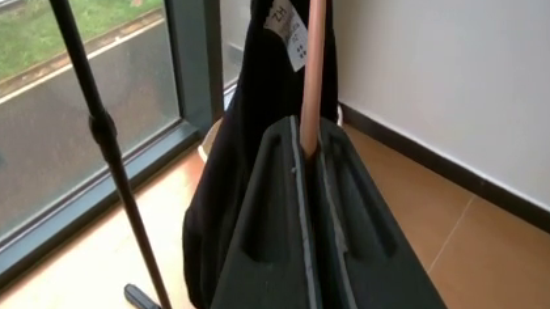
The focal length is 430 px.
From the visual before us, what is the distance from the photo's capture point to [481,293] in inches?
52.14

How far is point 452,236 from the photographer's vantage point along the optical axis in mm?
1468

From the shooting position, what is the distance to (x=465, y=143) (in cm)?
143.1

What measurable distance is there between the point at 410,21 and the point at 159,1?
74.2 cm

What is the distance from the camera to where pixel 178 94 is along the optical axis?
146.9 cm

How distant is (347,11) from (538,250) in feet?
3.409

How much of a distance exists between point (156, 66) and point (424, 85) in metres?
0.866

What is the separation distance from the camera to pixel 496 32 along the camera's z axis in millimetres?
1152

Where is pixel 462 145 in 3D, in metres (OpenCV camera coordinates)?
(0.640, -0.030, 1.445)

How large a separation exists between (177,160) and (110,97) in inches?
15.97

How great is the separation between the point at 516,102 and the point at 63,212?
55.06 inches

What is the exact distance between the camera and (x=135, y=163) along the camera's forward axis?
146.8 centimetres

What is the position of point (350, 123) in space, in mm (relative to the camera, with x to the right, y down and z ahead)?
(298, -123, 1685)

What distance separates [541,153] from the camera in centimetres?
130.4

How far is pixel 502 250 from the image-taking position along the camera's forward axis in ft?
4.711

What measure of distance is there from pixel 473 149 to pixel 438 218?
0.272 meters

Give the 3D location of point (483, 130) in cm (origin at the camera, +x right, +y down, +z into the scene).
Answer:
(67.3, -7.9, 136.4)

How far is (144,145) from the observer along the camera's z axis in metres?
1.497
